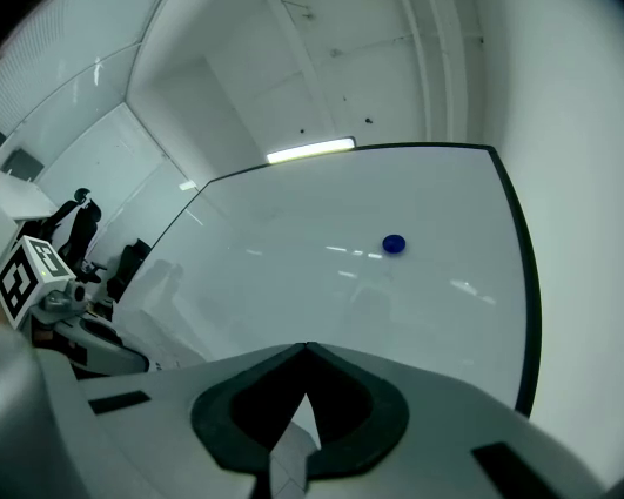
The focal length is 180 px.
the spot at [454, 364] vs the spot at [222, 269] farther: spot at [222, 269]
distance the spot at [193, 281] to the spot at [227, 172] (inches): 129.5
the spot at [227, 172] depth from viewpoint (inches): 117.5
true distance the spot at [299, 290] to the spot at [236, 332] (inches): 4.6
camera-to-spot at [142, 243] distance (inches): 77.6
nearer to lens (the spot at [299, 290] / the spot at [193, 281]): spot at [299, 290]
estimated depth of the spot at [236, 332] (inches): 9.4
